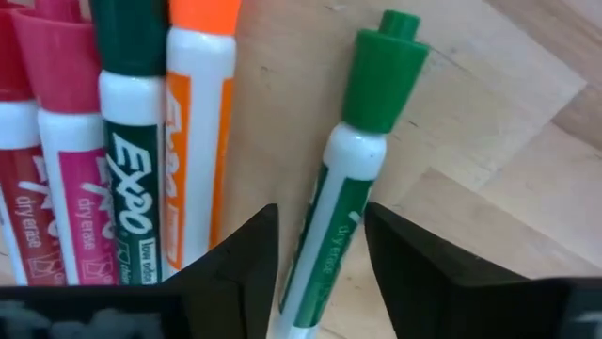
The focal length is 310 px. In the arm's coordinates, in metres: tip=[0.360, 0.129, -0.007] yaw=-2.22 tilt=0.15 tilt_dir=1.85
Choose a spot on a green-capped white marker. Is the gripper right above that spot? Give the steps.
Green-capped white marker: pixel (343, 179)
Going straight down, the gripper lands at: (328, 219)
Error right in the image ≈ 0.003 m
Error up in the image ≈ 0.022 m
Image right, in the arm's axes = (cos(yaw), sin(yaw)) = (cos(-2.22), sin(-2.22)) = (-0.605, -0.797)
Image up, in the arm's axes = (-sin(yaw), cos(yaw)) = (0.797, -0.605)
Move = error right × image right + error up × image up = 0.003 × (-0.605, -0.797) + 0.022 × (0.797, -0.605) = (0.016, -0.016) m
Goal = tip + move = (0.360, 0.129) + (0.016, -0.016) = (0.376, 0.113) m
Distance to move = √(0.016² + (-0.016)²) = 0.023 m
Lined up (within 0.02 m)? 0.023 ≥ 0.02, so no
